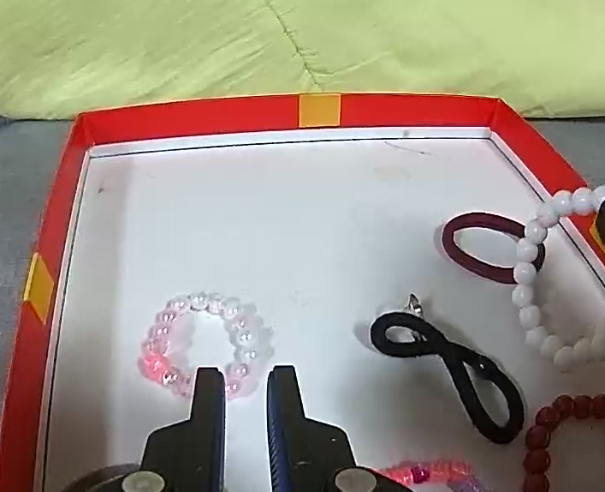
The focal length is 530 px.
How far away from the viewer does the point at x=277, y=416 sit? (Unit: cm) 10.1
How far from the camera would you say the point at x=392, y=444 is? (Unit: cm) 17.2
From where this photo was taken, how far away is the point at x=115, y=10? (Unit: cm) 29.5
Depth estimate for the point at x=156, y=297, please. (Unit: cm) 21.4
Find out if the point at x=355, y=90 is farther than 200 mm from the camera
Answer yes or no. yes
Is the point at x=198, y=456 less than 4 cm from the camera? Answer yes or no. no
